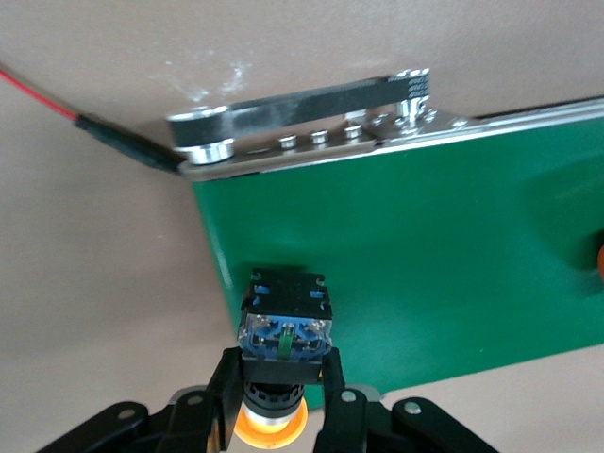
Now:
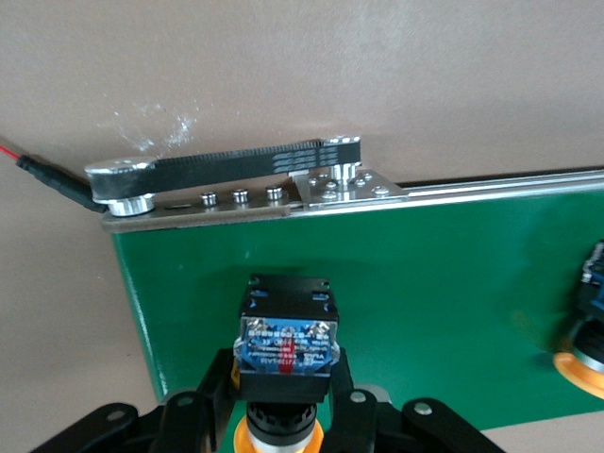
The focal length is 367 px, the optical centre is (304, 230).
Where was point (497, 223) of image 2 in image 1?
[576, 147]
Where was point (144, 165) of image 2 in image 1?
[223, 109]
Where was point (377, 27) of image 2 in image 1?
out of view
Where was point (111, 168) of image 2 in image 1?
[191, 114]
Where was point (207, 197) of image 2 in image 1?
[285, 140]
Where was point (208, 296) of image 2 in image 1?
[289, 241]
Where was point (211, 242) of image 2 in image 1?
[294, 184]
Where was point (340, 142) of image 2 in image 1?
[407, 75]
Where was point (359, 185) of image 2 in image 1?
[427, 120]
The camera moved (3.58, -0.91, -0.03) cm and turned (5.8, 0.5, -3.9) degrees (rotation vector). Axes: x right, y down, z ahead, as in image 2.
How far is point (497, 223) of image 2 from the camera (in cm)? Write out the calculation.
Same point in image 1: (576, 147)
Lens distortion: small
With the camera's turn undone = (576, 147) rotated by (-5.8, -0.5, 3.9) degrees = (571, 204)
Shift in x = 571 - 497 = 74 px
Pixels from centre = 571 - 304 = 267 px
Depth = (focal length × move right - pixels from centre × move ahead) / shift = (367 × 3.58 - 267 × (-0.03)) / 74 = (1313.86 - (-8.01)) / 74 = 1321.87 / 74 = 17.9 cm
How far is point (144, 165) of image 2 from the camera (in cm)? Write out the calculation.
Same point in image 1: (223, 109)
Lens distortion: small
With the camera's turn undone = (223, 109) rotated by (-5.8, -0.5, 3.9) degrees = (229, 144)
Shift in x = 229 - 144 = 85 px
Pixels from centre = 229 - 304 = -75 px
Depth = (focal length × move right - pixels from centre × move ahead) / shift = (367 × 3.58 - (-75) × (-0.03)) / 85 = (1313.86 - 2.25) / 85 = 1311.61 / 85 = 15.4 cm
